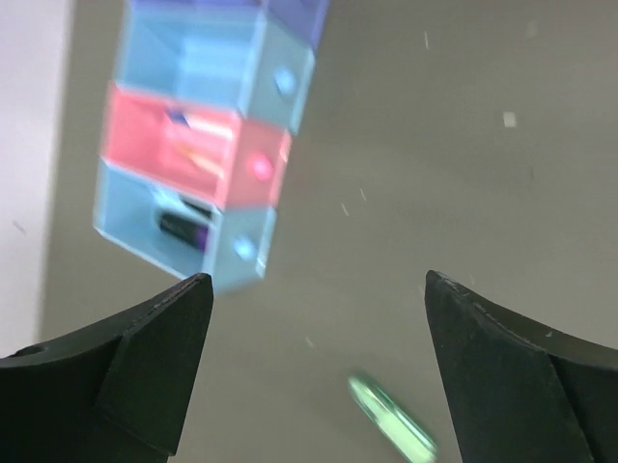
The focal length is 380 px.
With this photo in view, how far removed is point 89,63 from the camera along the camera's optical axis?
50.4 cm

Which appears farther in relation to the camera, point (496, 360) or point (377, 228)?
point (377, 228)

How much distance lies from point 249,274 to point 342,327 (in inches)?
4.03

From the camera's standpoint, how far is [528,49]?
0.26m

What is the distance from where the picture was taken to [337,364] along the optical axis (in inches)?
13.62

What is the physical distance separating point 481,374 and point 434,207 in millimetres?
214

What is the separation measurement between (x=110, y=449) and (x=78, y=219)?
548 millimetres

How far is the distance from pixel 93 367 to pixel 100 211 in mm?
368

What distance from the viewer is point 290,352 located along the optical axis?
371 millimetres

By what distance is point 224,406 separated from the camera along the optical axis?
419mm

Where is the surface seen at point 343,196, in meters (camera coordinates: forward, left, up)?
(0.333, -0.026, 0.032)

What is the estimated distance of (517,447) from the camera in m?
0.08

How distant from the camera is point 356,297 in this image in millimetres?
333

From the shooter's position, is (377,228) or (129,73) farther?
(129,73)

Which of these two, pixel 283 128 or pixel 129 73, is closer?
pixel 283 128

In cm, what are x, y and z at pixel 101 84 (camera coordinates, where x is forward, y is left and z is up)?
(49.4, 28.1, 19.6)

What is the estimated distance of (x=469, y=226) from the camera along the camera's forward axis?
0.28 m

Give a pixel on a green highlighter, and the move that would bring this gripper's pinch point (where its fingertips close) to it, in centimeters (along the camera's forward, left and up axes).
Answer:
(391, 420), offset (16.1, -6.3, -13.6)
